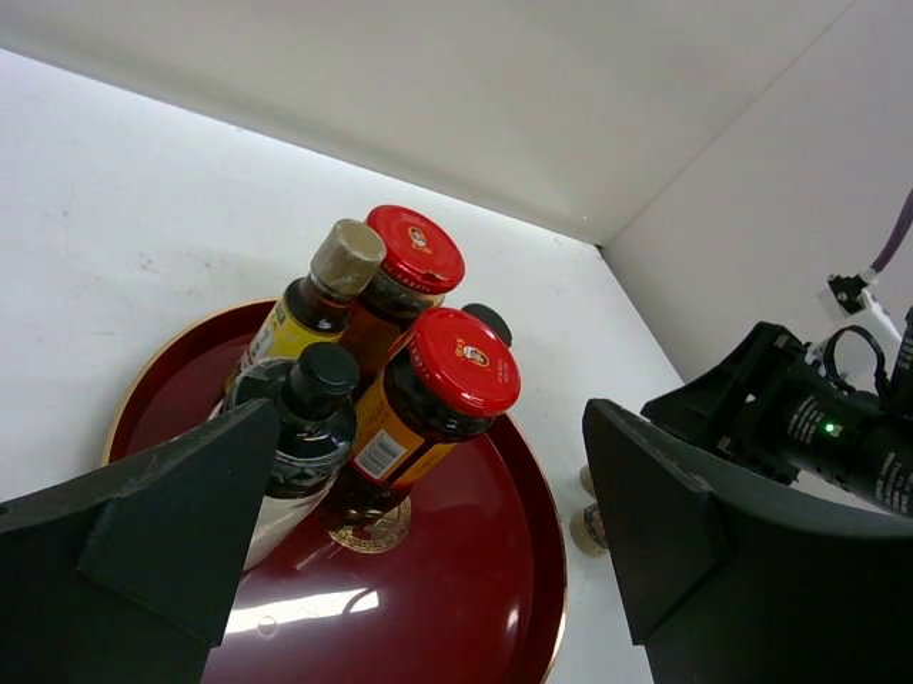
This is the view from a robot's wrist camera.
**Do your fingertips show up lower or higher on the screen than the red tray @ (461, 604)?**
higher

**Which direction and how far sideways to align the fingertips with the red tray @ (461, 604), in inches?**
0.6 inches to the right

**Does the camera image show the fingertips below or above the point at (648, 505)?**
above

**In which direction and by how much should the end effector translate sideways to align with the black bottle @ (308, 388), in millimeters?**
47 millimeters to the left

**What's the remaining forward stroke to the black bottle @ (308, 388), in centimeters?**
3.9 centimeters

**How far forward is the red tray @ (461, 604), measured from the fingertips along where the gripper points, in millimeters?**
16 millimeters

